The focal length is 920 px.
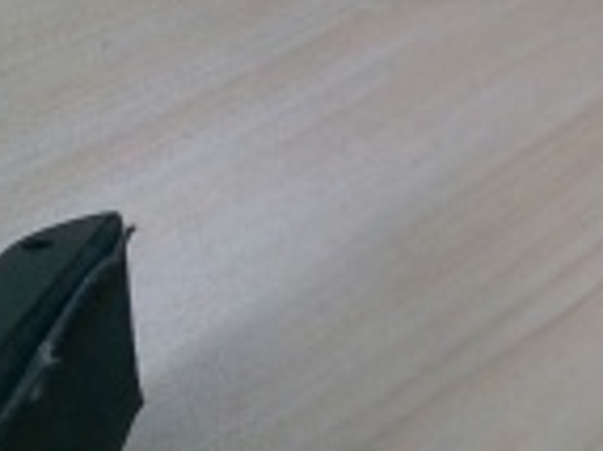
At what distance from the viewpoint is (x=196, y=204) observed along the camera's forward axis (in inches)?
5.72

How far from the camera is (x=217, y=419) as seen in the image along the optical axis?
0.429 feet

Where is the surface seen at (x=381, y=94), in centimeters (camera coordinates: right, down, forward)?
(1.5, -2.4, 16.4)

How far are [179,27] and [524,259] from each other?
72mm

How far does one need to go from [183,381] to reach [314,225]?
0.033 meters

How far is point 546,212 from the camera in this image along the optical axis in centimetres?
16.1

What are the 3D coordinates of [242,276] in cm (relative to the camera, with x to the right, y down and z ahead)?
(-0.9, 0.8, 14.2)

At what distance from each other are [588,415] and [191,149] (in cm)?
7.7

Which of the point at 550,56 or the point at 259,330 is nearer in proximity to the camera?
the point at 259,330

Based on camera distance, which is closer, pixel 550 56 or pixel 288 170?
pixel 288 170

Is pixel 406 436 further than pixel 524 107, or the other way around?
pixel 524 107

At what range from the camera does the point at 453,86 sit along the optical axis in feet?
0.554

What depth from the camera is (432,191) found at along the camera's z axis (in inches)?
6.20

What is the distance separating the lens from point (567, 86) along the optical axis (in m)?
0.177

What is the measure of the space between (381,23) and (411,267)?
0.165 ft

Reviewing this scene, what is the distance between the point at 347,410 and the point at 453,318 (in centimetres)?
2.4

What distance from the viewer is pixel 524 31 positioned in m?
0.180

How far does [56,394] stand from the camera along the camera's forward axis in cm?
8.0

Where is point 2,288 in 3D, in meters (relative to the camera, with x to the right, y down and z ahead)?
(-0.026, 0.005, 0.082)

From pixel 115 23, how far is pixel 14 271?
0.265 ft

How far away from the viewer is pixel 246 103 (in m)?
0.156
